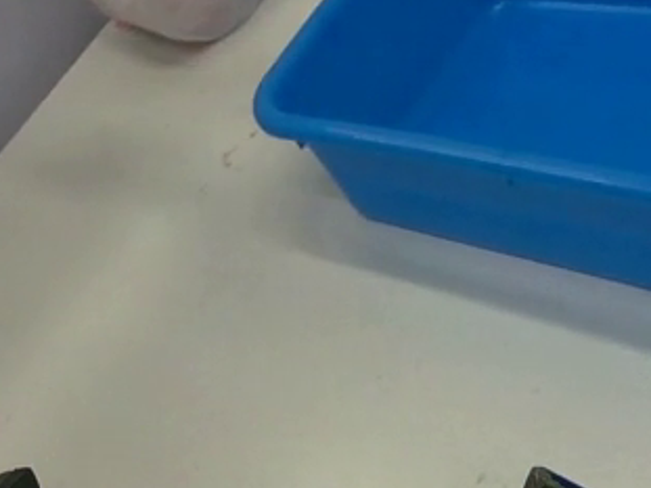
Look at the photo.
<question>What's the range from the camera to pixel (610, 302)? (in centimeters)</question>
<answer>about 51.7 cm</answer>
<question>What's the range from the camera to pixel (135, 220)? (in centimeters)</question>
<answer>about 73.0 cm</answer>
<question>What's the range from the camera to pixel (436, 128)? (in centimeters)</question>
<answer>about 66.6 cm</answer>
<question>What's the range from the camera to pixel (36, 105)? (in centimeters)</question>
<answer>about 96.1 cm</answer>
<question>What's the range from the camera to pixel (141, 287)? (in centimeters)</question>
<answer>about 67.2 cm</answer>
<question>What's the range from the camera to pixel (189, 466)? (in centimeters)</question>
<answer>about 54.5 cm</answer>
